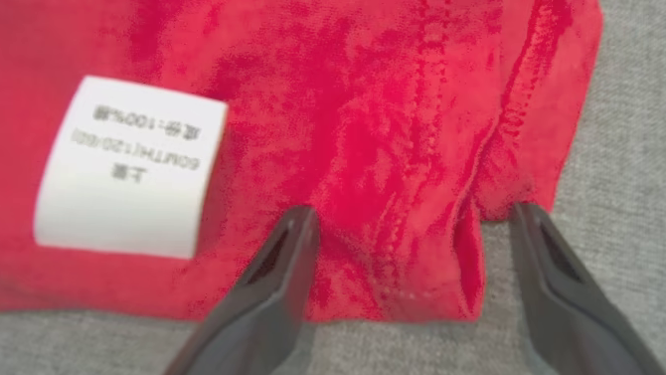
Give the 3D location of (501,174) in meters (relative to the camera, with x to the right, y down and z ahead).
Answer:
(0.034, -0.003, 0.097)

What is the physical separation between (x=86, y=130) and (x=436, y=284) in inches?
2.62

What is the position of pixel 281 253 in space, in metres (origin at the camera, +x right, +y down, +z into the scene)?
(-0.009, 0.012, 0.090)

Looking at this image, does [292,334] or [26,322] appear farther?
[26,322]

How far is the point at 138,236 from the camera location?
0.302 feet

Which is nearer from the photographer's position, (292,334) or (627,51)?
(292,334)

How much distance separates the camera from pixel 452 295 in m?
0.088

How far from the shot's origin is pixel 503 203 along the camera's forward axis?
3.85 inches

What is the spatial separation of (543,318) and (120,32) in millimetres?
94

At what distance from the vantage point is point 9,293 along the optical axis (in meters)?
0.105

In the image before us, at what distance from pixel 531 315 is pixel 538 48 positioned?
2.45 inches

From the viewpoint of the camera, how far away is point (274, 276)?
3.34 inches

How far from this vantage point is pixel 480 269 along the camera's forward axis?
9.1cm

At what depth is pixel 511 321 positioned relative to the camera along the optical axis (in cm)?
9.3

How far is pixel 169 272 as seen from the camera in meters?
0.097

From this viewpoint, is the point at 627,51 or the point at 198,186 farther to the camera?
the point at 627,51

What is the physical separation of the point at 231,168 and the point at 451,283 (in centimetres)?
4.9

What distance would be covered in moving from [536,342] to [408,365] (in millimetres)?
25

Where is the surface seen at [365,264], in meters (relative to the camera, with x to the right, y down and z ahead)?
(0.006, 0.015, 0.095)

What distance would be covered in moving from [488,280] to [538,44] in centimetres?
5.7

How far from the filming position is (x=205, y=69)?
0.097 metres
